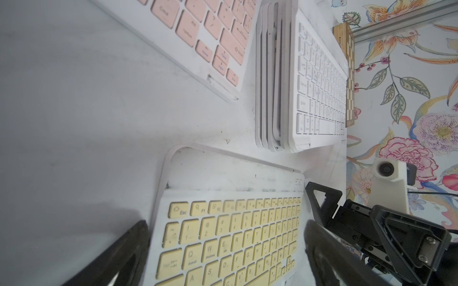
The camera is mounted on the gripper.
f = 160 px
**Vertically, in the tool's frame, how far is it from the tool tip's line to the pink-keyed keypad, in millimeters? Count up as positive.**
+103

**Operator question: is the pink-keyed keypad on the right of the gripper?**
no

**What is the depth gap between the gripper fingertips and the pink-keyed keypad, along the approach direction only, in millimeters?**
86

